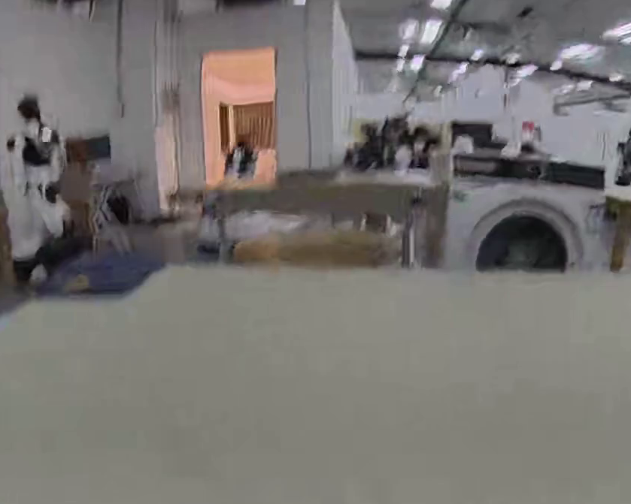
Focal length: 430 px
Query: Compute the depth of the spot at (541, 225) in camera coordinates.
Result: about 1.38 meters
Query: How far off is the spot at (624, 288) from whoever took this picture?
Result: about 0.84 meters
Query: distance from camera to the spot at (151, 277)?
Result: about 0.99 meters
